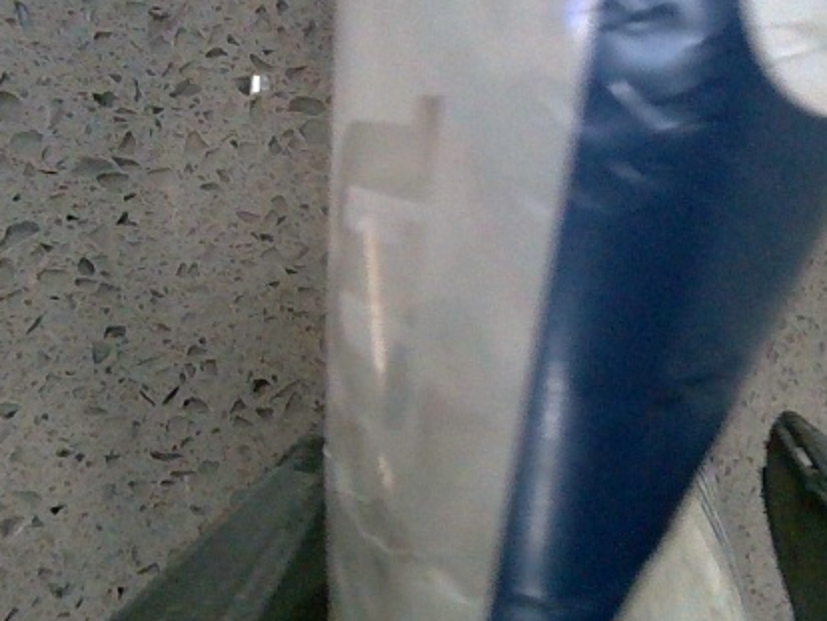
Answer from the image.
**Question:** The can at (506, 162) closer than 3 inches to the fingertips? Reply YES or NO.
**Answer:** YES

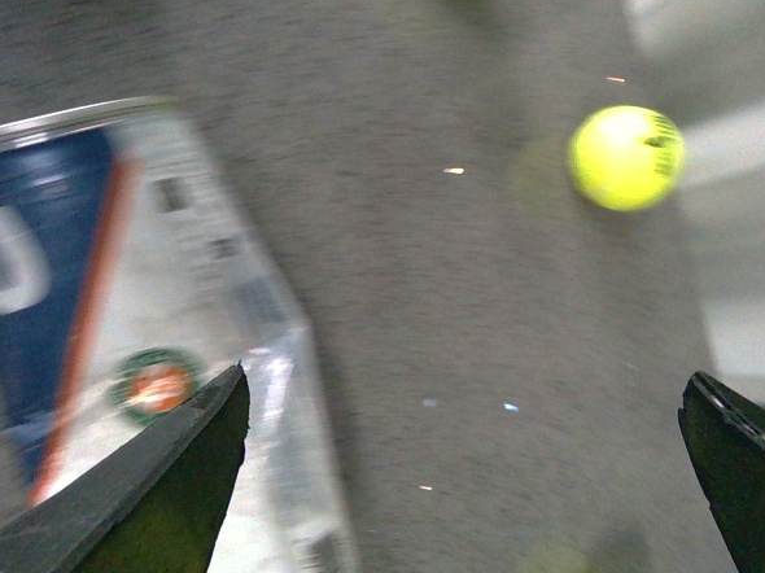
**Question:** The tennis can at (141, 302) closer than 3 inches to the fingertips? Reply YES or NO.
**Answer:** NO

